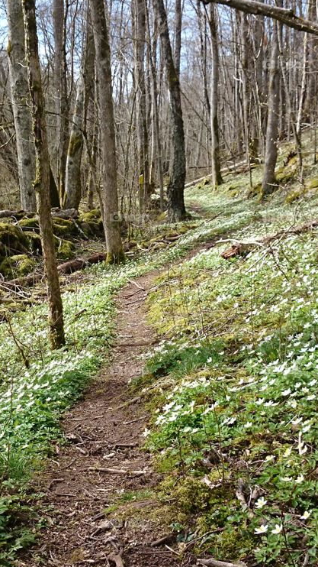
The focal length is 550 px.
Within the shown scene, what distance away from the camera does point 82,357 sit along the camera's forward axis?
7.07m

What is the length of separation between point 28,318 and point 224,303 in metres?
3.86

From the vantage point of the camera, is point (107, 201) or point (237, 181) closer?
point (107, 201)

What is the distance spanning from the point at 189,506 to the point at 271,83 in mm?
14954

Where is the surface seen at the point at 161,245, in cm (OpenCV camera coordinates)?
(7, -99, 1494)

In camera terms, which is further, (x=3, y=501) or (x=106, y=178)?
(x=106, y=178)

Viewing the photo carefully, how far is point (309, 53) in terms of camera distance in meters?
24.3

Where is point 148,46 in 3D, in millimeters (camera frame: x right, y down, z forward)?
(-400, -9242, 22489)

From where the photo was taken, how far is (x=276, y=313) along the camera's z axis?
6.19 metres

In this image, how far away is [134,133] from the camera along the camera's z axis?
27.6 m

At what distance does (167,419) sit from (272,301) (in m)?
2.61

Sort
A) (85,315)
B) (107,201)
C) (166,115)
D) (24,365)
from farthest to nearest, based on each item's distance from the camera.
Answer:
(166,115)
(107,201)
(85,315)
(24,365)

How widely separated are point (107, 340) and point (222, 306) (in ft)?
5.76

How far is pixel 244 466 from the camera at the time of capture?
376 centimetres

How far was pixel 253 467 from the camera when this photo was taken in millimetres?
3727

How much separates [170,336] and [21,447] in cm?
299

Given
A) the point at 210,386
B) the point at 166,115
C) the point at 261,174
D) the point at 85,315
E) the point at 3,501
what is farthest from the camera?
the point at 166,115

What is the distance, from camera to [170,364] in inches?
248

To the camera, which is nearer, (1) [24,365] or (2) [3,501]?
(2) [3,501]

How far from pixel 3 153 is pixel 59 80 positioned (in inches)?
259

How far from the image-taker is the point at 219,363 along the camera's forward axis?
5571mm

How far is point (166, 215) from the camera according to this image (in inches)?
772

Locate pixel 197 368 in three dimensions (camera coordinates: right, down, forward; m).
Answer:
(0.40, 0.90, 5.72)
